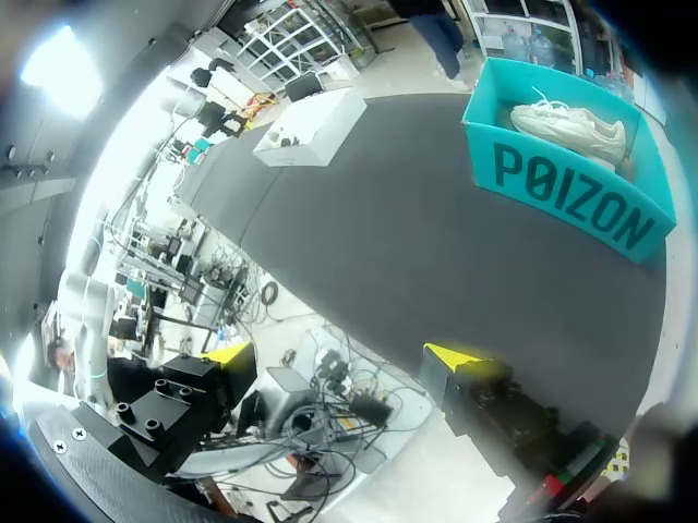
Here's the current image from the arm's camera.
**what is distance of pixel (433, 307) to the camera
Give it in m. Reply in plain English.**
The z-distance from the camera to pixel (433, 307) is 0.359m.

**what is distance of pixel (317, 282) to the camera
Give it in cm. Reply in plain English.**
Pixel (317, 282) lies at roughly 51.6cm from the camera.

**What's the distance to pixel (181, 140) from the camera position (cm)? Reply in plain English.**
Pixel (181, 140) appears at a camera distance of 128.4cm.

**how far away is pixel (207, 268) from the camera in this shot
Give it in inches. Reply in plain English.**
The camera sees pixel (207, 268) at a depth of 91.7in.

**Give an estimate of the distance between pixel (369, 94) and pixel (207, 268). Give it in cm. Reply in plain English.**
distance from pixel (369, 94) to pixel (207, 268) is roughly 274.9cm

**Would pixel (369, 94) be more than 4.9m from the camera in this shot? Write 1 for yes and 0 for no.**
0

